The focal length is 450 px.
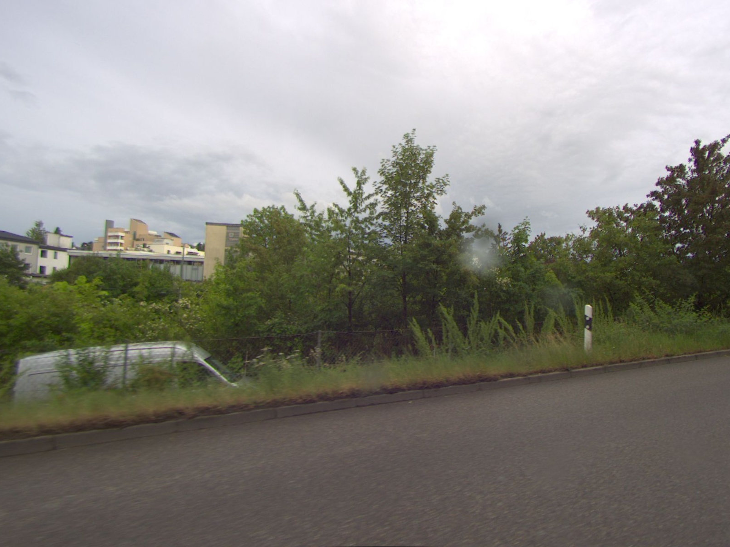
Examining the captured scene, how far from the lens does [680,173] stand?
1606 centimetres

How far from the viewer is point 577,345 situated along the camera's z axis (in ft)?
27.6

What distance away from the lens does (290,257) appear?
1789 centimetres

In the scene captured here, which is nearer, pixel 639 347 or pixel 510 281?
pixel 639 347

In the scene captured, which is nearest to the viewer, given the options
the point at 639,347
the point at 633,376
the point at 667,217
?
the point at 633,376

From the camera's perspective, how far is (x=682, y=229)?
684 inches

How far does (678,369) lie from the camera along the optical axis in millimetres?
7764

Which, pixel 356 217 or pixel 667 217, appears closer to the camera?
pixel 356 217

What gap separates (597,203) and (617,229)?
1.71 m

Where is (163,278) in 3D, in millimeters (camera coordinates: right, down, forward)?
(-23786, 595, 54307)

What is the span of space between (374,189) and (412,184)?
2014 millimetres

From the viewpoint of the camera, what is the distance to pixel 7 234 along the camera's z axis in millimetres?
76939

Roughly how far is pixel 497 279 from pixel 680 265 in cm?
609

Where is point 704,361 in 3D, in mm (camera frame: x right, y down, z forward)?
(6705, 1667, 8579)

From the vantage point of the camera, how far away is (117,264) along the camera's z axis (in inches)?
2166

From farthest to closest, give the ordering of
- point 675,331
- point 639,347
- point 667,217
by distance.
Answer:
1. point 667,217
2. point 675,331
3. point 639,347

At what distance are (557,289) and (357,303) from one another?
6507mm

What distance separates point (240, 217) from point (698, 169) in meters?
52.7

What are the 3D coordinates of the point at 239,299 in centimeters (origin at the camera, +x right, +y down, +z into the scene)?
(-415, 83, 1508)

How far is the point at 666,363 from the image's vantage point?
8331 millimetres

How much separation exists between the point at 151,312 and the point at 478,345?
13045 millimetres

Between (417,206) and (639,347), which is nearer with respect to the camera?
(639,347)

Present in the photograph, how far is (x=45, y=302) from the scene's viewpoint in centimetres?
1581
